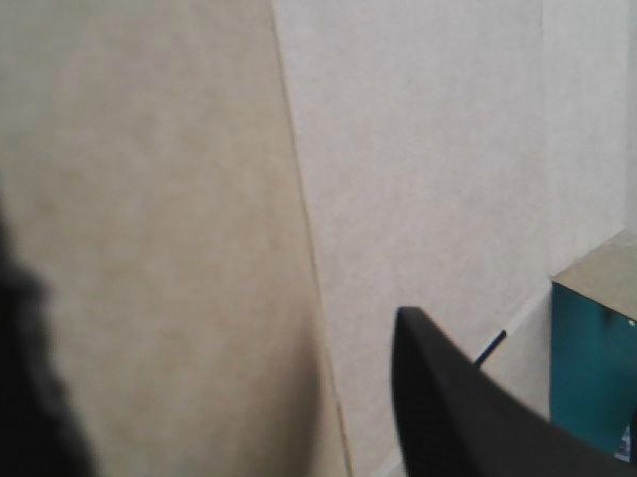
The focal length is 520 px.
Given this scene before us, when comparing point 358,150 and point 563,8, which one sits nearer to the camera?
point 358,150

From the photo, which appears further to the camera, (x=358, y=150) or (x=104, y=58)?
(x=358, y=150)

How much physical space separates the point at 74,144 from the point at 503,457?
7.5 centimetres

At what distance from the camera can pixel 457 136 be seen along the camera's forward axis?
0.665ft

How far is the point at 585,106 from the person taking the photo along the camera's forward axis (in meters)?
0.295

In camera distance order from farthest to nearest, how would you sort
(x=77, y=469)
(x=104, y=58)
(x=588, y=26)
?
(x=588, y=26), (x=104, y=58), (x=77, y=469)

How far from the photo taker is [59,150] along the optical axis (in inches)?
3.18

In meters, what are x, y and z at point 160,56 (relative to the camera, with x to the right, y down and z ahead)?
(-0.029, -0.034, 0.095)

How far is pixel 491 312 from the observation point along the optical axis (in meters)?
0.243

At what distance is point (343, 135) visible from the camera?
15.6cm

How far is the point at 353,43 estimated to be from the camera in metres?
0.154

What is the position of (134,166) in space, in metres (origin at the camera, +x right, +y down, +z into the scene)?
(-0.032, -0.013, 0.090)

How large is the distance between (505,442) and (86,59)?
0.084 metres

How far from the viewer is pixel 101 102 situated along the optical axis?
0.086m

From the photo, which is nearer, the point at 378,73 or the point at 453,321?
the point at 378,73

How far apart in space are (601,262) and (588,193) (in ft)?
0.136

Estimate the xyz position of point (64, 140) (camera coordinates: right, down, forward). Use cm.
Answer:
(-3.9, -1.5, 8.1)

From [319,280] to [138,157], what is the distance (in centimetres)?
7.7

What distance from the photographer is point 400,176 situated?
0.589 ft

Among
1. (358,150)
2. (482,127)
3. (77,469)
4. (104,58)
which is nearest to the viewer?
(77,469)

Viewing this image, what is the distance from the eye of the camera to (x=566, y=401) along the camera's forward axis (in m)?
0.302

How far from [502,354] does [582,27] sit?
0.586 feet

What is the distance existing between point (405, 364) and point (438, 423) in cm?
2.2
